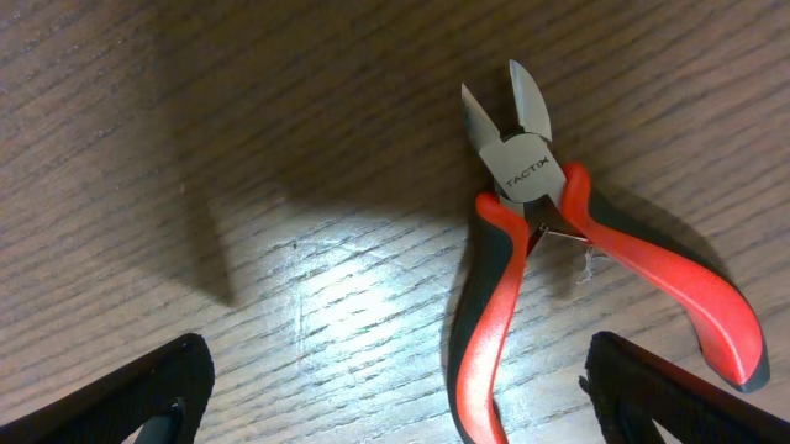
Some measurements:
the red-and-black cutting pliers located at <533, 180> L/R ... right
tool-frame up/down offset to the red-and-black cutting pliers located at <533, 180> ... 4.3 centimeters up
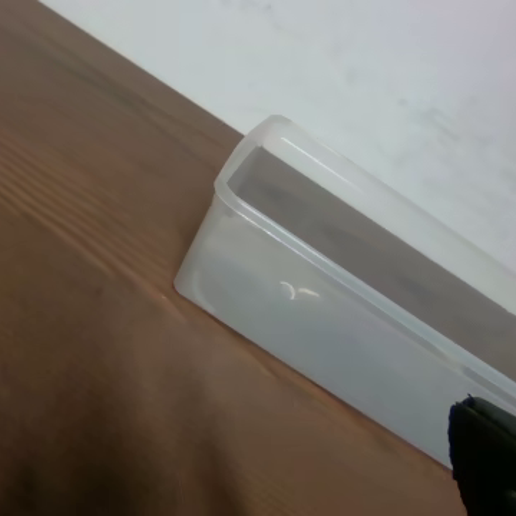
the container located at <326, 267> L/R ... right
